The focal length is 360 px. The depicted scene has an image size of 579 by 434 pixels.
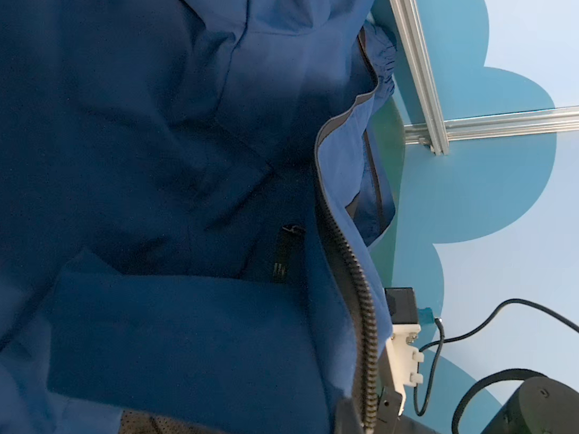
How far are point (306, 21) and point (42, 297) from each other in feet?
0.704

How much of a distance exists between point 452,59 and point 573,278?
1.433 ft

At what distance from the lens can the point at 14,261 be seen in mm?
163

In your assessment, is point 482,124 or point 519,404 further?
point 482,124

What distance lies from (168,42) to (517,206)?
712 millimetres

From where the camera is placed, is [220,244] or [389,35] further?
[389,35]

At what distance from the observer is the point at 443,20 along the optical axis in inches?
21.98

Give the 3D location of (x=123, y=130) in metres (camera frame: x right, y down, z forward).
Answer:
(-0.088, -0.044, 0.204)

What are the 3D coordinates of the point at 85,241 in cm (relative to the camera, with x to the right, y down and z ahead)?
(-9.9, 1.1, 18.8)

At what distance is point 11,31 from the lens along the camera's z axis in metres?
0.157

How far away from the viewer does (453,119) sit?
76.7cm

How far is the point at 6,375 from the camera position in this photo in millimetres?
158

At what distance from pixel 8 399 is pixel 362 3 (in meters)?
0.342

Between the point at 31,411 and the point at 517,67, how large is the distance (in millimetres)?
758

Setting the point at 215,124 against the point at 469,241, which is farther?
the point at 469,241

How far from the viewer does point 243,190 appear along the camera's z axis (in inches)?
11.07

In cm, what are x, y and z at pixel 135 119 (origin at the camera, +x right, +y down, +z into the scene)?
(-8.3, -5.1, 20.7)

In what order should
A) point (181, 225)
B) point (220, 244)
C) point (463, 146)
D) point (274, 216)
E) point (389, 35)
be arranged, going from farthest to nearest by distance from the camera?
point (463, 146)
point (389, 35)
point (274, 216)
point (220, 244)
point (181, 225)

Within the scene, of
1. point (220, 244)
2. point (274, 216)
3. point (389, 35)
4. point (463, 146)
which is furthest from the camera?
point (463, 146)

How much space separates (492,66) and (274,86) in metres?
0.553

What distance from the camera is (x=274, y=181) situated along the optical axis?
30.5cm

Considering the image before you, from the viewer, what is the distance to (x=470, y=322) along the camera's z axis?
67.3 cm

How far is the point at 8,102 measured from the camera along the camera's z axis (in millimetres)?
159
